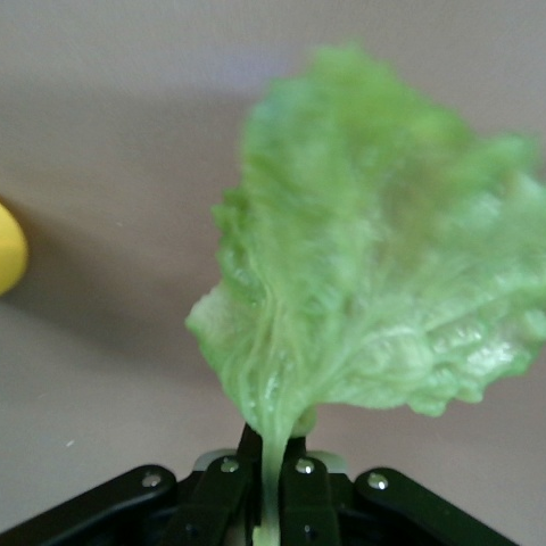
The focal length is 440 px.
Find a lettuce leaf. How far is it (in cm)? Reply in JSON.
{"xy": [395, 243], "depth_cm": 13.1}
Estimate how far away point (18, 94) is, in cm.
15.2
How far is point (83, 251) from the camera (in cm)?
17.4
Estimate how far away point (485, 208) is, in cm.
13.8
